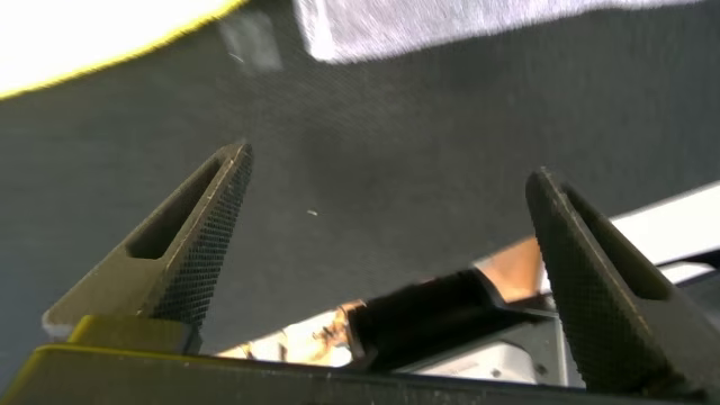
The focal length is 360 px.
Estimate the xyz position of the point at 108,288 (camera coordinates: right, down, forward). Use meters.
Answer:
(-0.047, 0.017, 0.069)

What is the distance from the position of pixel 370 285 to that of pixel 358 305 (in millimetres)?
18

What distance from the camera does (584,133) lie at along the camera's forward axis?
22.6 centimetres

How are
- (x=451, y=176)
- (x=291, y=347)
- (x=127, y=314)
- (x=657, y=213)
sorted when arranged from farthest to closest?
(x=657, y=213)
(x=291, y=347)
(x=451, y=176)
(x=127, y=314)

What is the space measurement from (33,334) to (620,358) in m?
0.272

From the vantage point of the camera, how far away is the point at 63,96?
0.157 metres

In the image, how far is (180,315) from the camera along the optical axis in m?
0.077

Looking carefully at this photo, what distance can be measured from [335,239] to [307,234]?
1.7cm

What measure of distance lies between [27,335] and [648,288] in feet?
0.928

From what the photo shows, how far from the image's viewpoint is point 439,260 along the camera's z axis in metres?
0.246

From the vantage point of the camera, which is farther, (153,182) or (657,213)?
(657,213)

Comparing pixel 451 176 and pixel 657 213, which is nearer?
pixel 451 176

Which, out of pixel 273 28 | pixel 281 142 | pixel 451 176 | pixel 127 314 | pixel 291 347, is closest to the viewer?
pixel 127 314

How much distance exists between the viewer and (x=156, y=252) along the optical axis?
8.1 centimetres

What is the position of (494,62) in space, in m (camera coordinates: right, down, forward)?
(0.075, -0.074, 0.193)

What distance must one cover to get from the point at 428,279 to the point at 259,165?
0.456 feet

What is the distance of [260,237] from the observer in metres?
0.209

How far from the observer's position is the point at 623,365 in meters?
0.072

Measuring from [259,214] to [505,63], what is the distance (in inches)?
6.19

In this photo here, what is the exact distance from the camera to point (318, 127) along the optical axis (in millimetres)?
188

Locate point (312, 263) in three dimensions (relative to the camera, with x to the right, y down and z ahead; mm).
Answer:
(-25, 39, 224)

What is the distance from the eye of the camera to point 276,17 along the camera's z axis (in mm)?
162

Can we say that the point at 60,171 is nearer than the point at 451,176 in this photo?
Yes
